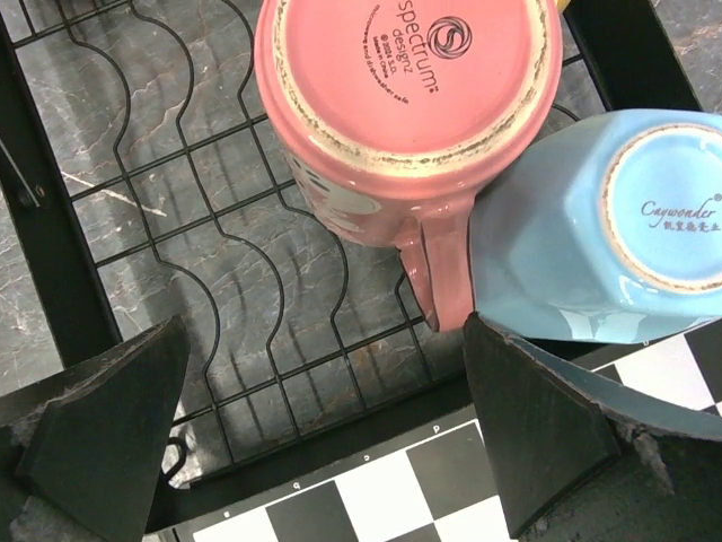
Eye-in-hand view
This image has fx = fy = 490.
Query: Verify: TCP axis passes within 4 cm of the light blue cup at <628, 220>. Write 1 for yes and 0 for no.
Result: 0
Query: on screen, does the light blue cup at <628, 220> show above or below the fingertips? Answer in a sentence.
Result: In the 2D image, the light blue cup at <628, 220> is above the fingertips.
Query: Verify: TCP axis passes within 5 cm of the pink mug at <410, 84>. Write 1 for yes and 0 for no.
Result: 0
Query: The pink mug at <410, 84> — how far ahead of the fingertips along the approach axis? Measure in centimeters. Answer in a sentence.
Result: Counting only the direction the gripper points, the pink mug at <410, 84> is ahead of the jaw tips by 4.1 cm.
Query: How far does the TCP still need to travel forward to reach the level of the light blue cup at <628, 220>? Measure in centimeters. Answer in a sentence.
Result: Projected onto the approach axis, the distance from the fingertips to the light blue cup at <628, 220> comes to 1.3 cm.
